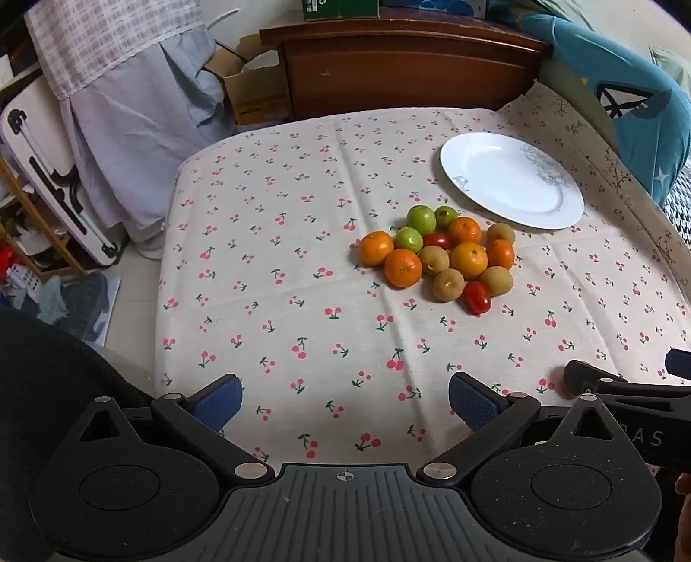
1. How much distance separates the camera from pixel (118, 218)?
643 mm.
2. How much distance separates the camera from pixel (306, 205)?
351 mm.
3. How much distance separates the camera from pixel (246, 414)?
230 mm.
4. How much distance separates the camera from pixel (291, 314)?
274 mm.
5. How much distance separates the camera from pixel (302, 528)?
45 mm.
